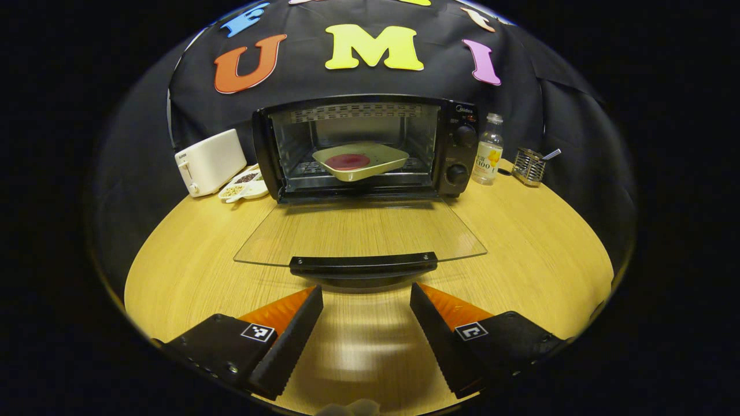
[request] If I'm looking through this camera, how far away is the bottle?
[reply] Approximately 30.7 cm.
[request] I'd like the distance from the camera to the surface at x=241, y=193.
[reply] 32.1 cm or so.
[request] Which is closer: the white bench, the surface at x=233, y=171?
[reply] I'd need a view that shows the white bench, and this one doesn't.
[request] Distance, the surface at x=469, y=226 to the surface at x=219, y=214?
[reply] The distance is about 45.3 cm.
